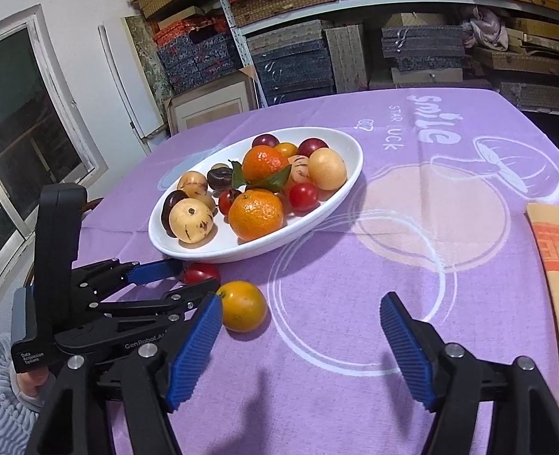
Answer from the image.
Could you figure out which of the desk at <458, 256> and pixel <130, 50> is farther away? pixel <130, 50>
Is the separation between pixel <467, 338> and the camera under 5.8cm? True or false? false
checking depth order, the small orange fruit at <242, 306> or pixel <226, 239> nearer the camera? the small orange fruit at <242, 306>
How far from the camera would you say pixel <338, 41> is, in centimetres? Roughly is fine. 103cm
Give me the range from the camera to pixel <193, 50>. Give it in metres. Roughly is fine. 1.31m
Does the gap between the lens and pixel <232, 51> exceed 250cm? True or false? false
